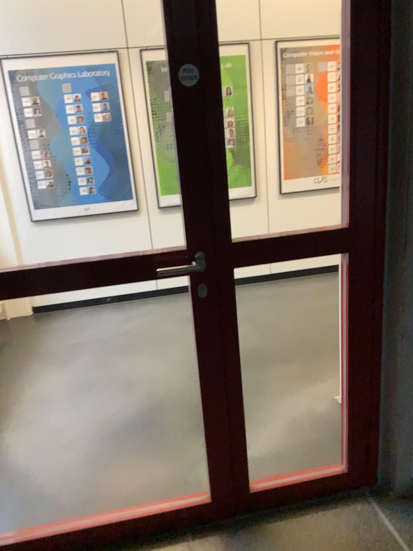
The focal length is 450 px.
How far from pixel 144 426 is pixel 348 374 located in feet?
3.90

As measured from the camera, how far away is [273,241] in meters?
1.51

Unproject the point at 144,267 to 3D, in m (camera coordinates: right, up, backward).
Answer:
(-0.20, 0.01, -1.45)

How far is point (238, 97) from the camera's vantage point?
3961mm

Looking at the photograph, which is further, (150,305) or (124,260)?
(150,305)

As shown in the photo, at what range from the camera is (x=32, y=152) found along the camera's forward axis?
3.76 metres

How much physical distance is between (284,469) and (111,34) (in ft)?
11.0

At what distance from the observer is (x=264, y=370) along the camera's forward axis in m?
2.88

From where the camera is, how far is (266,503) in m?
1.78

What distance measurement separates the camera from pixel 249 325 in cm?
358

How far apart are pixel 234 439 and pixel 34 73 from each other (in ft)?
10.7

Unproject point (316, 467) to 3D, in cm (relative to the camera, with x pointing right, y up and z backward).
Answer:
(49, -87, -201)

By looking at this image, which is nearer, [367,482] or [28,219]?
[367,482]

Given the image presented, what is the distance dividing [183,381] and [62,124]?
2.33m

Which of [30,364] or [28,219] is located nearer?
[30,364]

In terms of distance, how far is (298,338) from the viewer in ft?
10.8

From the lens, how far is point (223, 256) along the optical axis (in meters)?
1.50

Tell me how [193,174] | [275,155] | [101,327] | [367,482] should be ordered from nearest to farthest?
[193,174], [367,482], [101,327], [275,155]

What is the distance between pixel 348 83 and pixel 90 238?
3004 mm

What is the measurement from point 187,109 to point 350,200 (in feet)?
2.08

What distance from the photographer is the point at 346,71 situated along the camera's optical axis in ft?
4.59

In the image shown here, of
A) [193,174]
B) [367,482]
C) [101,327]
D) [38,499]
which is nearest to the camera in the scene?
[193,174]

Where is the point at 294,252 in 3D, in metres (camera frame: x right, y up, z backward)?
(0.30, 0.06, -1.53)
